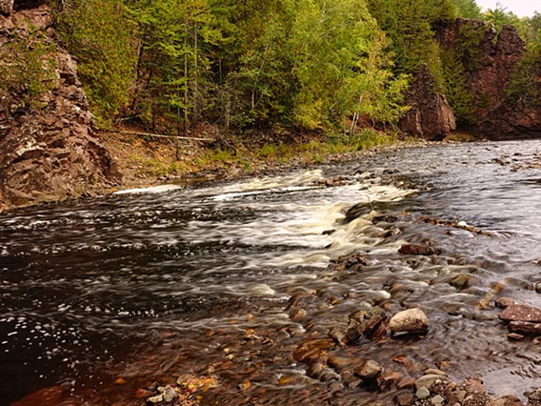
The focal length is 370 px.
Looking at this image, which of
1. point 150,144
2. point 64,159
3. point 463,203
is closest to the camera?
point 463,203

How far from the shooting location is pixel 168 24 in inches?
943

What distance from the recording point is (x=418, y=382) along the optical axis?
9.94ft

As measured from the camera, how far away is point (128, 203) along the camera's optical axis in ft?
46.8

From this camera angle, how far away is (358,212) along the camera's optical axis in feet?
32.4

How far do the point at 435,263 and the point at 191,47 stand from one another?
25430 mm

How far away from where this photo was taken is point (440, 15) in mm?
65590

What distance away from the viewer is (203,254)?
772 cm

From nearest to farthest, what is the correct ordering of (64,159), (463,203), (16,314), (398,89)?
1. (16,314)
2. (463,203)
3. (64,159)
4. (398,89)

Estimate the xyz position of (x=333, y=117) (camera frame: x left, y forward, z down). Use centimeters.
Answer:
(-653, 3812, -878)

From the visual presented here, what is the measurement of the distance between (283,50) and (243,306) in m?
27.0

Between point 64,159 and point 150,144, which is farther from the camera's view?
point 150,144

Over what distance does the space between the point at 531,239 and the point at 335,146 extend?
27277 mm

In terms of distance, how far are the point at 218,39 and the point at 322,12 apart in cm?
1021

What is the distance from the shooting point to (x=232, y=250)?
7.95 m

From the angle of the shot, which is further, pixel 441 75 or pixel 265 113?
pixel 441 75

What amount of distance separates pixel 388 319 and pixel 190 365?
2202mm

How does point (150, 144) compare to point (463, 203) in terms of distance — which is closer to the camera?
point (463, 203)

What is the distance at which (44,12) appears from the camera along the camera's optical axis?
1817 cm

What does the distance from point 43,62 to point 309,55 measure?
19362mm

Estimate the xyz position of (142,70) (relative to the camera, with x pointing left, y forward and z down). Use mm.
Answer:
(9277, 26894, -9627)

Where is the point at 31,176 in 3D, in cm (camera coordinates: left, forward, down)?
(962, 1499, -106)

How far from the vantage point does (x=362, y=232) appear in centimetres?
813
